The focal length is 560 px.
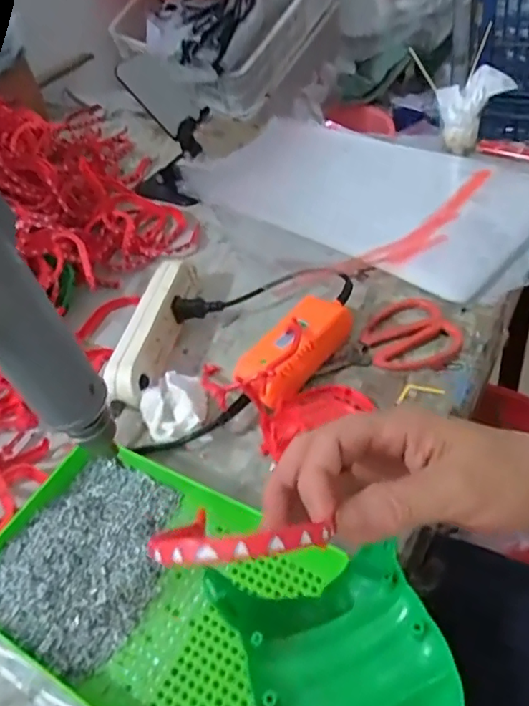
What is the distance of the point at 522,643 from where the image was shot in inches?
15.54

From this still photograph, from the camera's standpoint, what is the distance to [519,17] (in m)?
1.363

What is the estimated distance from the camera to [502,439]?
0.260 meters

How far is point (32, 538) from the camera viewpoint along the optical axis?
43.6 centimetres

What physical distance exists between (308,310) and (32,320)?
0.332 meters

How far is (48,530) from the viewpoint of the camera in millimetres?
439

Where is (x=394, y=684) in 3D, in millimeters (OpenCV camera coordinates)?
(52, 131, 234)

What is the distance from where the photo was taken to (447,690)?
224 mm

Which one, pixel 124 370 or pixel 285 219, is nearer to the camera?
pixel 124 370

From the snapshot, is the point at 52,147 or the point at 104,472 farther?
the point at 52,147

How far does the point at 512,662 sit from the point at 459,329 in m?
0.265

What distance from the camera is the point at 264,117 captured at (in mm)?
1461

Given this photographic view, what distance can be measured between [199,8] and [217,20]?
0.206 feet

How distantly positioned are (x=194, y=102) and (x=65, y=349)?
1.378 m

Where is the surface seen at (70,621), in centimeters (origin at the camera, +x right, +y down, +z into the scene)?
(-12.9, 17.8, 39.6)

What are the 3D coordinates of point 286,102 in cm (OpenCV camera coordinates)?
(6.4, -72.2, 157.1)

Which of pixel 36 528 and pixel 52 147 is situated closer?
pixel 36 528

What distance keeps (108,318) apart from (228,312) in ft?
0.477

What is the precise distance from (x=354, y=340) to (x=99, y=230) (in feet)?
1.252

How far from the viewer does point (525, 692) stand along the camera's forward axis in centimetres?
38.6

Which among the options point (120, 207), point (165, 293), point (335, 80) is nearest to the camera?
point (165, 293)

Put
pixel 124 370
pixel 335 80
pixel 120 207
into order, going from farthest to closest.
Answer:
1. pixel 335 80
2. pixel 120 207
3. pixel 124 370

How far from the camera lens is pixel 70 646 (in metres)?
0.386
